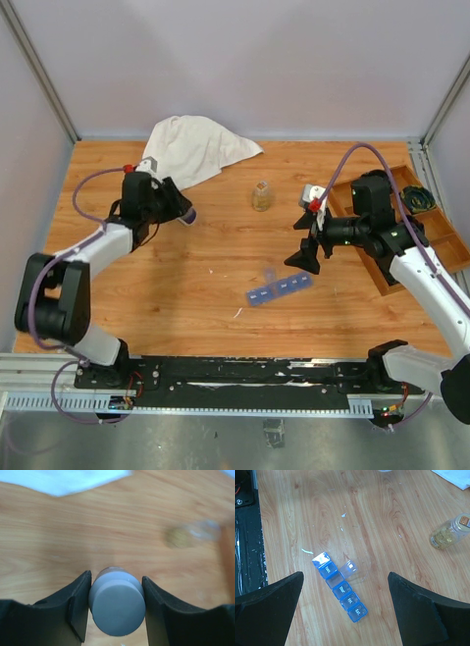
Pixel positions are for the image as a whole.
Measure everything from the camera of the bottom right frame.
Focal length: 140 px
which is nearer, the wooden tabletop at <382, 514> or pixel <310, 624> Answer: pixel <310, 624>
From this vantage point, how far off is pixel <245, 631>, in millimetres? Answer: 72
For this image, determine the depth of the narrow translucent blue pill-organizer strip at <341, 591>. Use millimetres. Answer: 317
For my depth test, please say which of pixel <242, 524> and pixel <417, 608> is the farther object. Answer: pixel <242, 524>
